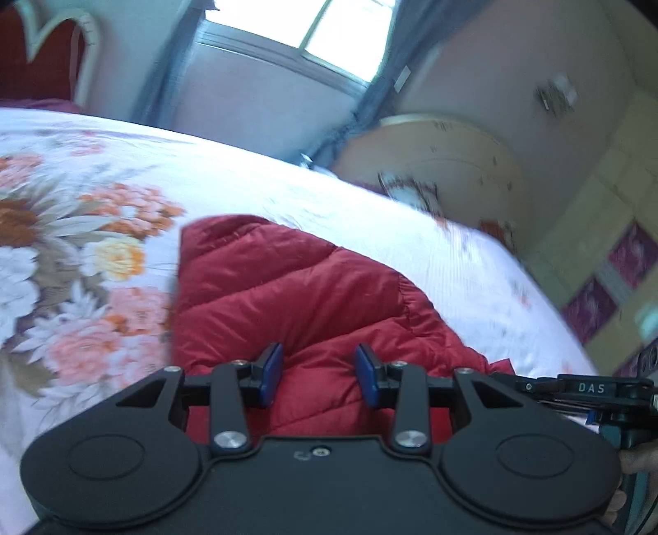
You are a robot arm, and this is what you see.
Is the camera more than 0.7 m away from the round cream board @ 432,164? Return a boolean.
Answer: true
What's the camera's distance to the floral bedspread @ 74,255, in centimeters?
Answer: Roughly 20.0 cm from the viewpoint.
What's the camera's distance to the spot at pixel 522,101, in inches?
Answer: The spot at pixel 522,101 sits about 49.6 in away.
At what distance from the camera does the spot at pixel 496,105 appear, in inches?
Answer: Roughly 50.6 in.
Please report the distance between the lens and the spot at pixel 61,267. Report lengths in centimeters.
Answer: 18.4 cm, roughly.
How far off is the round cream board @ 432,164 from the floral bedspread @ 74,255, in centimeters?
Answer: Approximately 160.5 cm.
